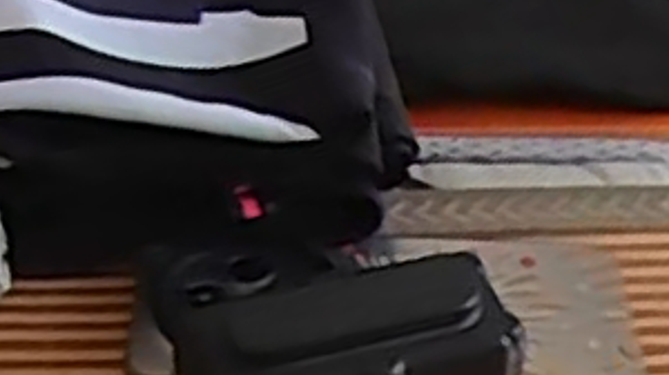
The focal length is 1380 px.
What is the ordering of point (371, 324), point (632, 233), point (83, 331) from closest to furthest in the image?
point (371, 324)
point (83, 331)
point (632, 233)

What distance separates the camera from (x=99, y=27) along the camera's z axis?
1.721 feet

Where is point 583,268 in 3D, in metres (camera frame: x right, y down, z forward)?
(0.093, 0.031, 0.518)

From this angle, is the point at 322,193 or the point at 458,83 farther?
the point at 458,83

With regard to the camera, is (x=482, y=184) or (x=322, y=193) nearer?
(x=322, y=193)

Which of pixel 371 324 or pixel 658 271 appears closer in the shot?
pixel 371 324

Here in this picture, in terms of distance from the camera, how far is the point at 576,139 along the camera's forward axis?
594 millimetres

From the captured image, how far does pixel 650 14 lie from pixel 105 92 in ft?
1.02

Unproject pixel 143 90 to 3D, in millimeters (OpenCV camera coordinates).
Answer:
(-66, -34, 476)

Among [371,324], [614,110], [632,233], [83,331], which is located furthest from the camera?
[614,110]

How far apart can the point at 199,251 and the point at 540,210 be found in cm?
13.7

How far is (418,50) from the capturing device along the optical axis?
25.00 inches

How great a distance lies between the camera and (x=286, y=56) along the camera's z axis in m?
0.51

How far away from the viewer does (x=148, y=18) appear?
542mm

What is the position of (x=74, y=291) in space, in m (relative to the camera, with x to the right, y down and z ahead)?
(-0.095, 0.038, 0.500)

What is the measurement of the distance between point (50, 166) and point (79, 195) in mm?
19

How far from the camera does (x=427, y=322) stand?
441mm

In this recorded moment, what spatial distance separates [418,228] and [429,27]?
0.502 ft

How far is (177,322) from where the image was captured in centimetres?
47.4

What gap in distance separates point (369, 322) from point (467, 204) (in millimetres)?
122

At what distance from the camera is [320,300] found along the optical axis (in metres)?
0.44

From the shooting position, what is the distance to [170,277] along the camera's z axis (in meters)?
0.49

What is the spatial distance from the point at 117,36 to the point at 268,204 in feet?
0.30
